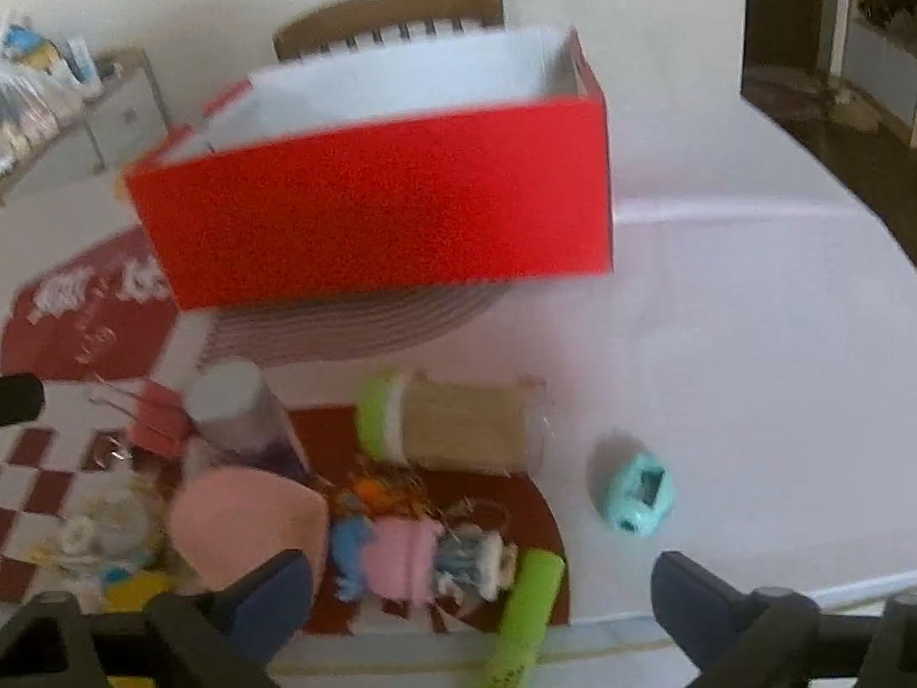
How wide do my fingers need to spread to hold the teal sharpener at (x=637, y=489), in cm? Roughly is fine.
3 cm
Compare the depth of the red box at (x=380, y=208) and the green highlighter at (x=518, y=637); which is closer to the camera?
The green highlighter is closest.
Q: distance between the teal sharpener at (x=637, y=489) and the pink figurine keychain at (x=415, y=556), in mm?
Straight line: 97 mm.
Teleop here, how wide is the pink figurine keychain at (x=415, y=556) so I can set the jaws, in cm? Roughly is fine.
Maybe 3 cm.
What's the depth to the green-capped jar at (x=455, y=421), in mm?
Its depth is about 266 mm.
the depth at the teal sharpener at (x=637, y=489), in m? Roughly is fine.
The camera is 0.26 m from the teal sharpener at (x=637, y=489).
